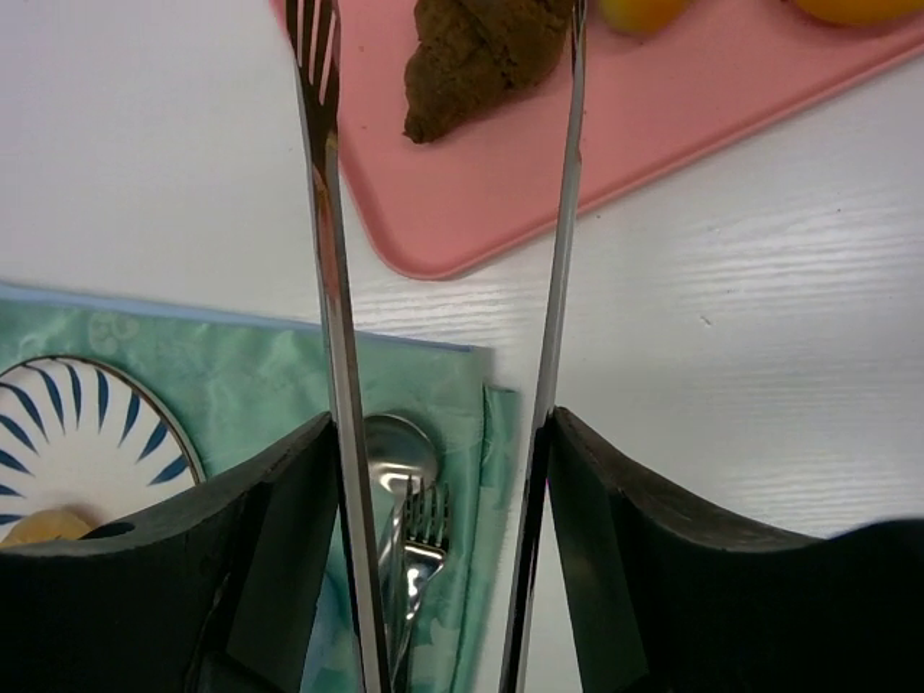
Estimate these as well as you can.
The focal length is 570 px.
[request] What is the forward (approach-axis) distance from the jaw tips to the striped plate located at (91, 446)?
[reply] That'd be 10 centimetres.
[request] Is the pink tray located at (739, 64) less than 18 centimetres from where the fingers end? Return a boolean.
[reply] False
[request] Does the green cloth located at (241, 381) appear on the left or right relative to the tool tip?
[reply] That's left.
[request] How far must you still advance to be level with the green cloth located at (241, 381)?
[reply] Approx. 11 centimetres.
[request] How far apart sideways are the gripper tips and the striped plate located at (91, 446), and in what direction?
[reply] Close to 23 centimetres to the left.
